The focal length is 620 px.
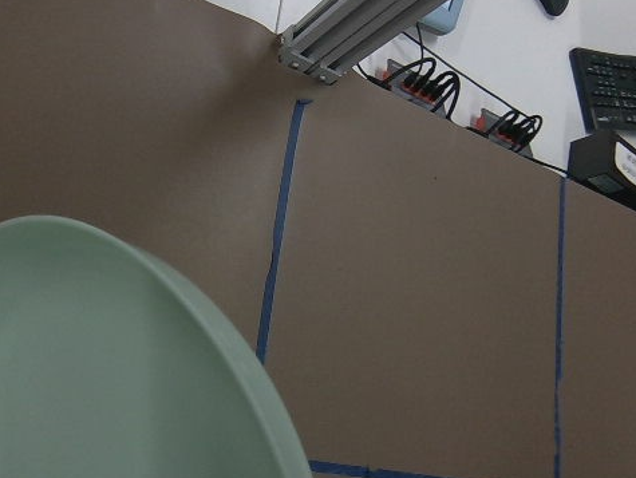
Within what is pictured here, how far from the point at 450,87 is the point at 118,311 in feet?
2.39

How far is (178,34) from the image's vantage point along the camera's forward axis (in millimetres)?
559

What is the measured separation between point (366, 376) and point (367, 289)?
8.5 centimetres

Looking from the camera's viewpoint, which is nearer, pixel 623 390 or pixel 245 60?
pixel 245 60

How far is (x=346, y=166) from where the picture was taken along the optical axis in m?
0.64

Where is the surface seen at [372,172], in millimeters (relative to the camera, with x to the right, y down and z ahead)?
(57, -70, 655)

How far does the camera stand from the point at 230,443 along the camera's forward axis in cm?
18.3

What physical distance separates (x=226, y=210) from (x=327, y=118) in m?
0.16

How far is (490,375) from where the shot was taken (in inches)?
27.40

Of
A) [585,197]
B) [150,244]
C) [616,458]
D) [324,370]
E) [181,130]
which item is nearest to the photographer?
[150,244]

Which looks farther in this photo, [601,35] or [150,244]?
[601,35]

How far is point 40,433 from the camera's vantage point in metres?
0.22

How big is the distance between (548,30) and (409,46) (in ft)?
1.08

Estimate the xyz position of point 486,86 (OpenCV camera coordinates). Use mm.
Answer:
(247, -224, 939)

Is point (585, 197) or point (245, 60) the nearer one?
point (245, 60)

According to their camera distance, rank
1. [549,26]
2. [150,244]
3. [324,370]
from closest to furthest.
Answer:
[150,244] → [324,370] → [549,26]

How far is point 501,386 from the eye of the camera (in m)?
0.70

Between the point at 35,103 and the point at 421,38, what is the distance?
1.866 feet

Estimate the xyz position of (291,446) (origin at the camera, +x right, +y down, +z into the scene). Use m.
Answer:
(-0.007, 0.052, 0.156)

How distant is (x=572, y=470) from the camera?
29.20 inches

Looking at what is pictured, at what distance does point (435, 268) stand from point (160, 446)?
512 millimetres

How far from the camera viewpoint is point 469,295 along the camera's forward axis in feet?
2.30

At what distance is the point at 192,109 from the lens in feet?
1.81
